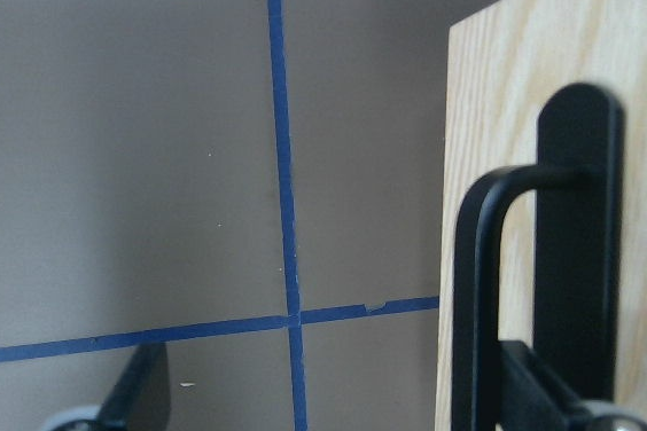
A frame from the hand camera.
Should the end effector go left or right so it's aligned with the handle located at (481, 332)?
right

